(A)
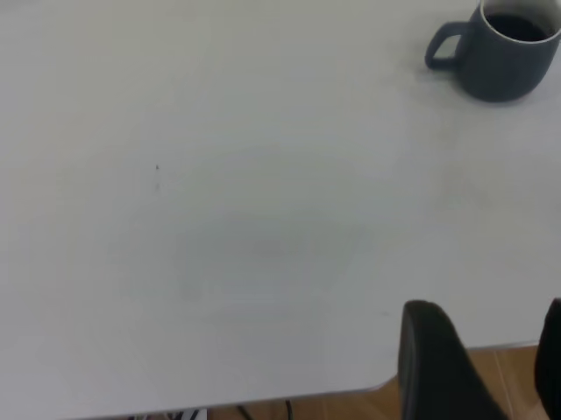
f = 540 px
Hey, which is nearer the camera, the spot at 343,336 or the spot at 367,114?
spot at 343,336
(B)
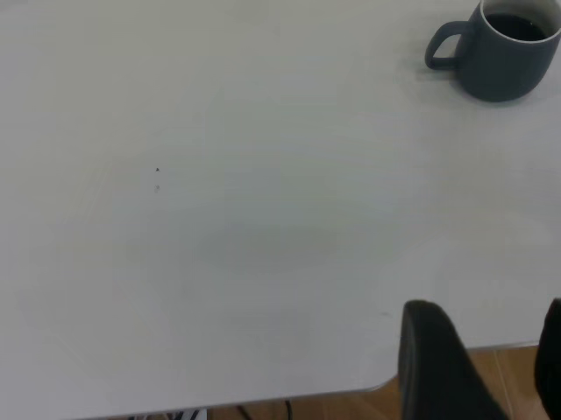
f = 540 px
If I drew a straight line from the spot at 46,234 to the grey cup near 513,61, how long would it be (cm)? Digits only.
47.7
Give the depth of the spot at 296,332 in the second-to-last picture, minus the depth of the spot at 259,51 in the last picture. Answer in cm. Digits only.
-13.6
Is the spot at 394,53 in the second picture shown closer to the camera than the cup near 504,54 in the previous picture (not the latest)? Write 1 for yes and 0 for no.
0
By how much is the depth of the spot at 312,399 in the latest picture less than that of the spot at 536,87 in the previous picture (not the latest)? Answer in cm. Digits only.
10.1
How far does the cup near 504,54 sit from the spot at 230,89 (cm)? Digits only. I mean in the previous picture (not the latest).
27.8
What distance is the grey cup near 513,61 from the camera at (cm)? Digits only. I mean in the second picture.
52.0
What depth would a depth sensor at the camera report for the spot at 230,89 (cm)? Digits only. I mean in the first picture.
58.7
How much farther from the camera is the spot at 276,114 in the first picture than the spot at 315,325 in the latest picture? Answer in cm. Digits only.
9.7
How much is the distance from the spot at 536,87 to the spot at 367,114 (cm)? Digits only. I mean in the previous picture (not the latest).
18.3
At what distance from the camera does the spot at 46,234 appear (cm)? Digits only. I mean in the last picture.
51.9
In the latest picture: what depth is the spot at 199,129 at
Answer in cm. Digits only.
56.6
